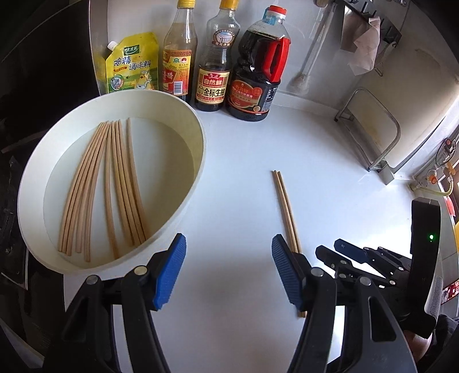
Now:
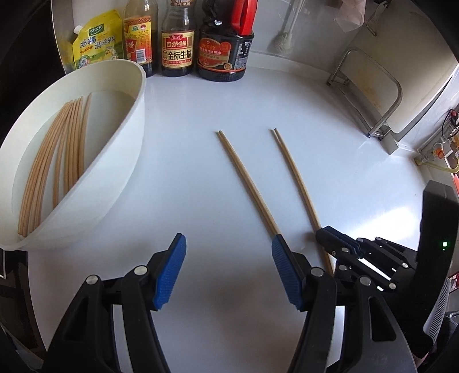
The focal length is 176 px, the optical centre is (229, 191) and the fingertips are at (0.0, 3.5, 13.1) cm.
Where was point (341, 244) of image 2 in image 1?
[340, 258]
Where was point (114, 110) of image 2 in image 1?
[158, 140]
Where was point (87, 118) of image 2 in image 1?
[131, 143]
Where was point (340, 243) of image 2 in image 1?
[339, 257]
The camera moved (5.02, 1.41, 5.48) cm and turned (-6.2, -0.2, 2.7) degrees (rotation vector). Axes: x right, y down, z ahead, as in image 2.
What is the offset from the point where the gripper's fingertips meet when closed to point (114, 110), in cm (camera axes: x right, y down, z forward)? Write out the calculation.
Same point in image 1: (158, 140)
Lens distortion: too large to triangulate
Depth by eye: about 19.1 cm
Right of the camera: about -16.4 cm
Down from the camera: about -11.7 cm
From the fingertips = (right, down, depth) - fingertips = (-16.4, -11.7, 19.1) - (0.0, 3.5, 13.1) = (-16.4, -15.2, 6.0) cm
Between the fingers? no
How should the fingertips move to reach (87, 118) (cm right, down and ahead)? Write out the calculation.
Same point in image 1: (131, 143)
Lens distortion: too large to triangulate
Depth by eye: about 17.9 cm
Right of the camera: about -20.8 cm
Down from the camera: about -10.8 cm
From the fingertips = (right, down, depth) - fingertips = (-20.8, -10.8, 17.9) - (0.0, 3.5, 13.1) = (-20.8, -14.3, 4.8) cm
Between the fingers? no
